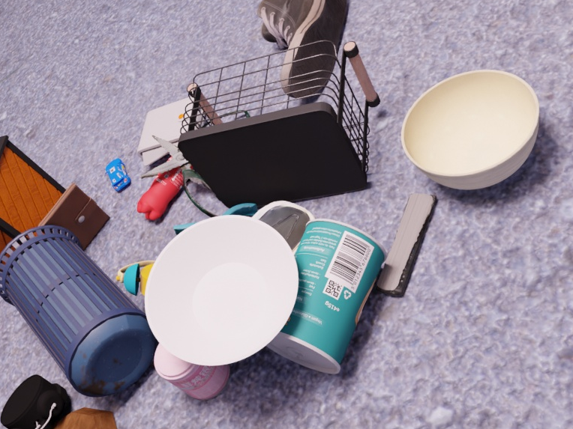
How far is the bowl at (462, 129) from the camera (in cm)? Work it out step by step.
Opposite edges: (401, 130), (538, 129)
Actual size ≈ 15.9 cm
Size in pixels = sqrt((538 - 401)^2 + (130 - 129)^2) = 137 px
Focal length ≈ 690 px
Depth = focal length * actual size / size in pixels = 690 * 15.9 / 137 = 80.1 cm
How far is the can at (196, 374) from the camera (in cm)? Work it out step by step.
Opposite edges: (153, 359), (226, 382)
Actual size ≈ 9.3 cm
Size in pixels = sqrt((226 - 153)^2 + (382 - 359)^2) = 77 px
Depth = focal length * actual size / size in pixels = 690 * 9.3 / 77 = 83.3 cm
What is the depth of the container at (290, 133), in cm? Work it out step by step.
Opposite edges: (181, 123), (368, 123)
Actual size ≈ 24.6 cm
Size in pixels = 368 - 181 = 187 px
Depth = focal length * actual size / size in pixels = 690 * 24.6 / 187 = 90.8 cm
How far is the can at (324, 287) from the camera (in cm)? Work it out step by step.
Opposite edges: (351, 226), (296, 362)
Actual size ≈ 16.6 cm
Size in pixels = sqrt((351 - 296)^2 + (362 - 226)^2) = 147 px
Depth = focal length * actual size / size in pixels = 690 * 16.6 / 147 = 77.9 cm
